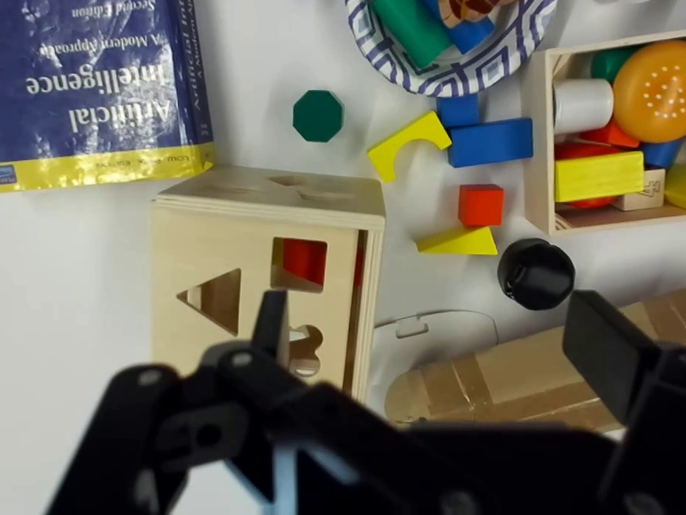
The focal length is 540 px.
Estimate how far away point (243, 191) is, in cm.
35.4
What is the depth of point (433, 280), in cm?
47.5
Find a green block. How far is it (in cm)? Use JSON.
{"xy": [316, 111], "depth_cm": 40.7}
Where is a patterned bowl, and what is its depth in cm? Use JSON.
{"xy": [457, 74], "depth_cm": 40.5}
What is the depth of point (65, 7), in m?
0.39
